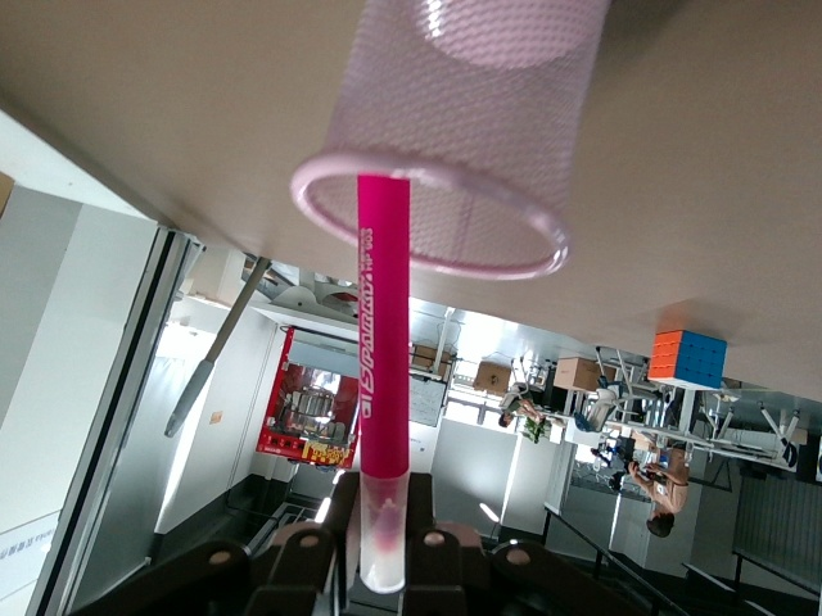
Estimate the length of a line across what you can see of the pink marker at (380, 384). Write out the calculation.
Real size ≈ 1.4 cm
Edge pixels: (358, 384), (409, 384)
Apparent size = 409 - 358 = 51 px
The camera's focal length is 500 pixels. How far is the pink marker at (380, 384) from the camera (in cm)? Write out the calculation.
Distance = focal length · real size / apparent size = 500 · 1.4 / 51 = 13.7 cm
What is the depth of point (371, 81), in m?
0.125
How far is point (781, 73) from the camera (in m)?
0.180
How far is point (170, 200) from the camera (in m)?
0.566
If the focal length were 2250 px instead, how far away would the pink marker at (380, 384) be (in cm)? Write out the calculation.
Distance = focal length · real size / apparent size = 2250 · 1.4 / 51 = 61.8 cm
